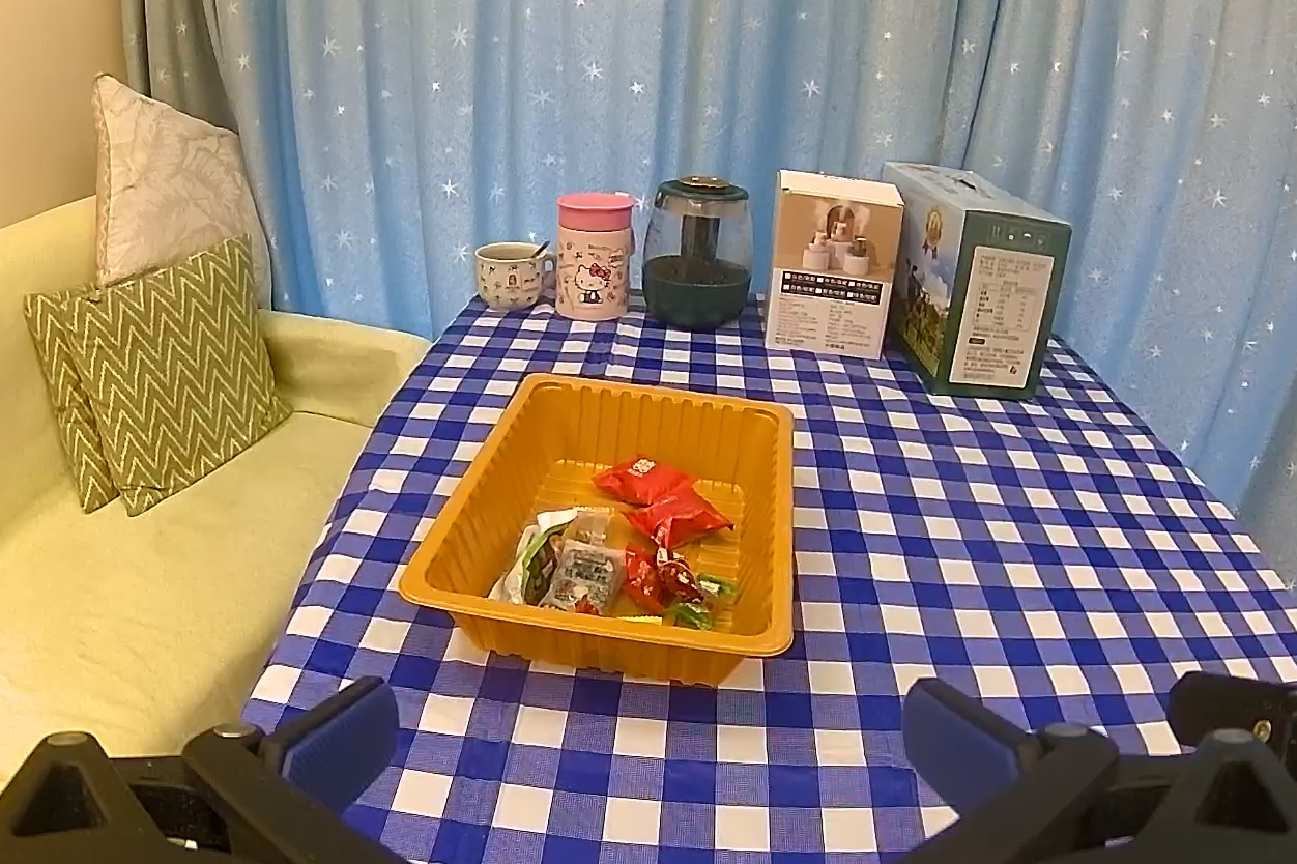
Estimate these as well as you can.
Query: Tell me which is smaller in real life, the orange plastic tray at pixel <559, 432> or the pink Hello Kitty tumbler.
Result: pink Hello Kitty tumbler
Query: Looking at this image, is the green box at pixel <980, 263> placed to the right or the left of the small cup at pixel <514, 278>?
Result: right
Query: Along the camera's axes, how far is it from the pink Hello Kitty tumbler at pixel <595, 221> to the small cup at pixel <514, 278> in each of left/right, up/down and forward/back? Report lengths in centimeters.
Result: left: 9.8 / down: 5.5 / forward: 4.0
Query: The orange plastic tray at pixel <559, 432> doesn't move. Which way, right or left, does the green box at pixel <980, 263> need to travel in the image to reach it?
Result: left
Query: Keeping the white box at pixel <836, 245> where it is, which way must the orange plastic tray at pixel <559, 432> be moved to reach it, right or left?
Result: right
Query: To get to the orange plastic tray at pixel <559, 432>, does the white box at pixel <836, 245> need to travel up or down in the frame?
Result: down
